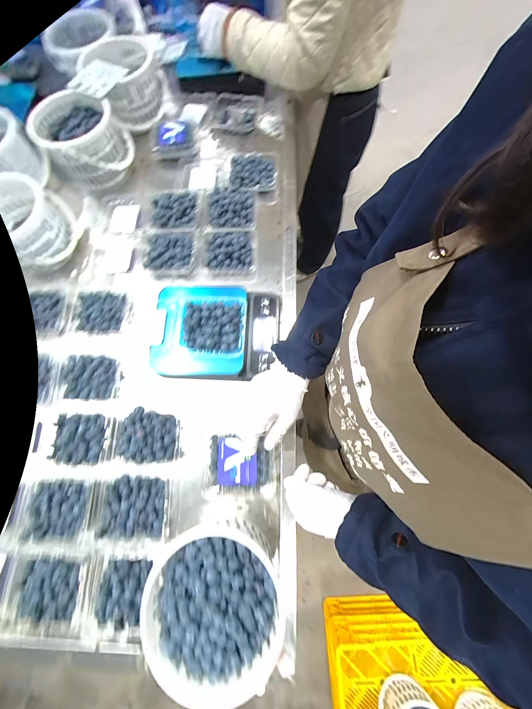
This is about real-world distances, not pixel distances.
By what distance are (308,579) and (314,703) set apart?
1.282 ft

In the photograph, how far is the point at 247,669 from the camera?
0.325 meters

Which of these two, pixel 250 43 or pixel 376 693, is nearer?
pixel 250 43

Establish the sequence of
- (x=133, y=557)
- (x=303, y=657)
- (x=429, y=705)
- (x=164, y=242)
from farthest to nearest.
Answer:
(x=303, y=657) → (x=429, y=705) → (x=164, y=242) → (x=133, y=557)

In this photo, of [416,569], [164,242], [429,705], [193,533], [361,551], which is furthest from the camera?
[429,705]

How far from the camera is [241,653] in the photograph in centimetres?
33.2

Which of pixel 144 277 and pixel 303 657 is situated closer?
pixel 144 277

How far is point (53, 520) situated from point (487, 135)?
27.63 inches

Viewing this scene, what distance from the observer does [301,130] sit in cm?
74.7

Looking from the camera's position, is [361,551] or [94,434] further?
[94,434]

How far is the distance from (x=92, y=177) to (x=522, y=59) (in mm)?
813

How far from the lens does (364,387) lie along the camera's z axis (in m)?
0.200

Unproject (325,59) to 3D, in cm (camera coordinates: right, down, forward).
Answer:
(12.7, -62.8, 56.3)

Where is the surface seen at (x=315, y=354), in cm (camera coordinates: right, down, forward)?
(6.7, 0.0, 35.7)

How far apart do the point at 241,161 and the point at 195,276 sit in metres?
0.329

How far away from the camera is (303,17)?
1.652 ft

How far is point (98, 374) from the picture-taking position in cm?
51.5

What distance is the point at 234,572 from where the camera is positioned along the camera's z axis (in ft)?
1.170

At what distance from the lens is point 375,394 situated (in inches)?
7.42

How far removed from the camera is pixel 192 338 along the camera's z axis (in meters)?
0.492

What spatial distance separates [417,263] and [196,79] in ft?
3.198

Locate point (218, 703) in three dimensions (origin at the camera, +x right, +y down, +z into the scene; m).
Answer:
(-0.055, 0.402, 0.304)

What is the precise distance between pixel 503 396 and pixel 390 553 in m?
0.239
